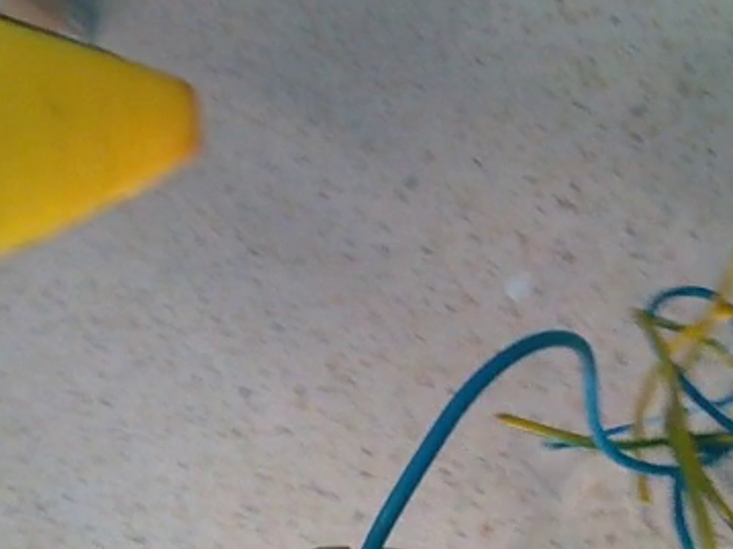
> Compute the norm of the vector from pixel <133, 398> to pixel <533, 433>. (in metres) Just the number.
0.183
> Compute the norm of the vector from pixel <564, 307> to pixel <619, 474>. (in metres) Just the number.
0.055
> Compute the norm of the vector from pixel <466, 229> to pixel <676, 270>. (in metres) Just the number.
0.074
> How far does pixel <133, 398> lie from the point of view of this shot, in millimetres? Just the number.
347
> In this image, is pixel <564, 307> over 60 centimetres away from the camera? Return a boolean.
false
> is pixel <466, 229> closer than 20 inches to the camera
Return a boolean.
true
